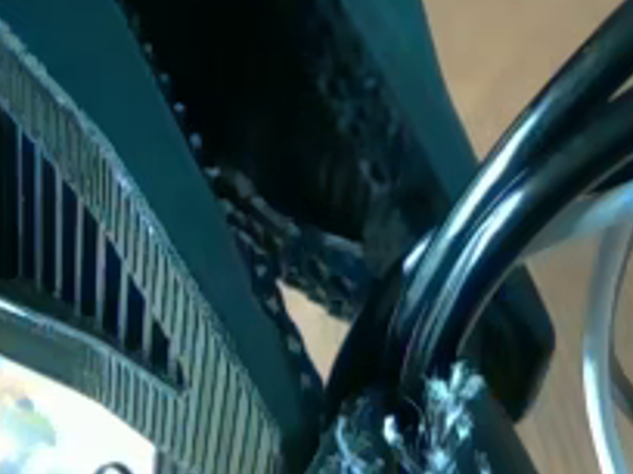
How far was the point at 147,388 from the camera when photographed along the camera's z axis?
106mm

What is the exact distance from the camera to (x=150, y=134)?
0.099 m

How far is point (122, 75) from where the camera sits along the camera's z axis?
0.101 metres

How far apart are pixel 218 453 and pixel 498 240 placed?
0.034 m

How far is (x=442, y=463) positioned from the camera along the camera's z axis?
0.076m

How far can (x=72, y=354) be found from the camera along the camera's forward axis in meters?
0.116

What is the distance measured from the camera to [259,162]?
14.6cm

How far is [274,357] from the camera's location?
0.092m

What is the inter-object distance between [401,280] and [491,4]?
600 mm

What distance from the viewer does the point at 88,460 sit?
4.074 feet

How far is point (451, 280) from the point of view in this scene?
0.285 feet

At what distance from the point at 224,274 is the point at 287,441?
0.016 m

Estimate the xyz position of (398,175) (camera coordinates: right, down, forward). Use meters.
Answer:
(0.009, -0.007, 0.112)

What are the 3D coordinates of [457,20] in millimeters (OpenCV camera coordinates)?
(99, -153, 692)

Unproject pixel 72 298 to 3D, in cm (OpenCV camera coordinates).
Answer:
(-2.8, 0.7, 12.1)
